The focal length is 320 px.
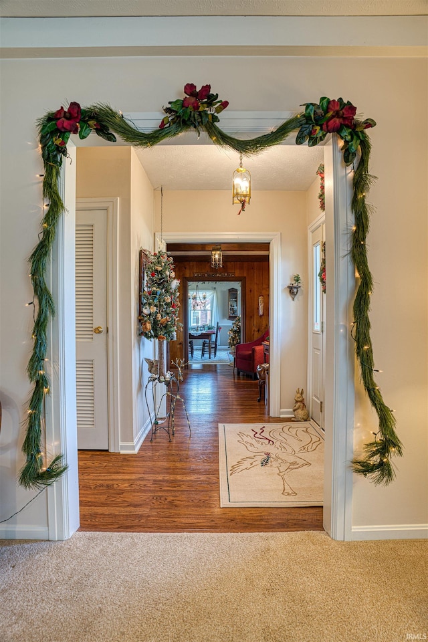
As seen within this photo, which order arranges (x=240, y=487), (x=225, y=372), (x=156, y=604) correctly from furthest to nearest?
(x=225, y=372), (x=240, y=487), (x=156, y=604)

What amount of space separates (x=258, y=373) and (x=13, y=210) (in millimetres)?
3958

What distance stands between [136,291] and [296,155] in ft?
6.75

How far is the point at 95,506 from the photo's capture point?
2.18m

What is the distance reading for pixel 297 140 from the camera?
178 cm

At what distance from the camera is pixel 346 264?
5.86ft

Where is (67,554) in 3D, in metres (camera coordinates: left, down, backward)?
(0.79, 1.26, -1.73)

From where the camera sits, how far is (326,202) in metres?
1.92

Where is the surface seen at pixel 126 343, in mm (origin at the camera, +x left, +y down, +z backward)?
(831, 212, -3037)

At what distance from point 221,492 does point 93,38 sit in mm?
2939

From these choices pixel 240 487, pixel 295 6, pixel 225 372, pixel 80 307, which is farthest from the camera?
pixel 225 372

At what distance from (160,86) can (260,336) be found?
6808 millimetres

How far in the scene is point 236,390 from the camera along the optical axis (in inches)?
224

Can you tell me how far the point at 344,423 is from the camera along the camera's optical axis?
1.79 metres

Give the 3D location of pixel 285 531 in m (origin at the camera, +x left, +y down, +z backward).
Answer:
(-0.43, 1.25, -1.91)

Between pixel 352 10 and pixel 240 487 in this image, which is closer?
pixel 352 10

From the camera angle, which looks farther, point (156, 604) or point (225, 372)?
point (225, 372)

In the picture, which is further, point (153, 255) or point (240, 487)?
point (153, 255)

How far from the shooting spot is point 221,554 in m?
1.72

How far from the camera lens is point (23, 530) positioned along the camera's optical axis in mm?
1849

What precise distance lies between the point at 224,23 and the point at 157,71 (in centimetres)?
43

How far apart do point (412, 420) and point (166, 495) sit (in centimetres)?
169

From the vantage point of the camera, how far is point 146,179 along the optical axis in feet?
11.7
